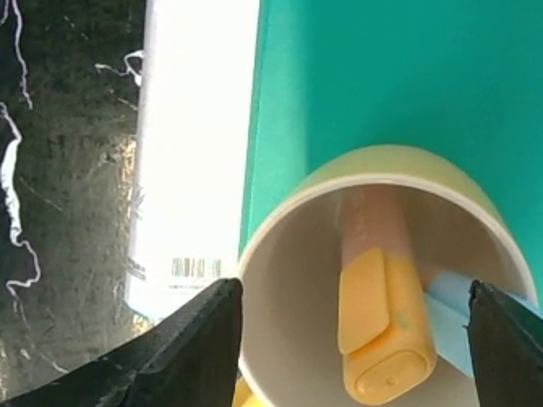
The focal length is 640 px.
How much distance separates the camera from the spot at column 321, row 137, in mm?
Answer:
254 millimeters
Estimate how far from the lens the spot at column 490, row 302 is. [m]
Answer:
0.122 meters
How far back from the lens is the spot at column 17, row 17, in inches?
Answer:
11.0 inches
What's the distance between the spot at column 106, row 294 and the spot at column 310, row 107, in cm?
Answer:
13.0 centimeters
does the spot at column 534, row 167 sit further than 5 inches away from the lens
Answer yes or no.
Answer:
yes
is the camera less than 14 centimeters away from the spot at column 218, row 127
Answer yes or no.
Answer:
no
